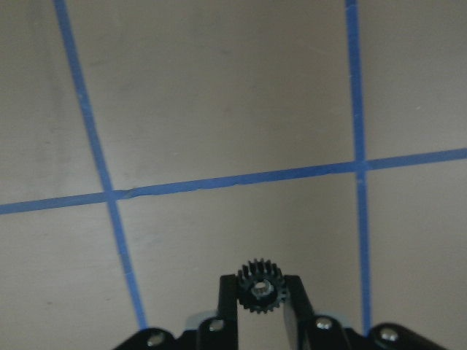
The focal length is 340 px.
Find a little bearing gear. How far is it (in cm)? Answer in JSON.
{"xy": [260, 278], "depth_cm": 14.3}
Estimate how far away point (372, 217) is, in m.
0.330
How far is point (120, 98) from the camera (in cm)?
30.1
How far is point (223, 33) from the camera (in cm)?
28.5
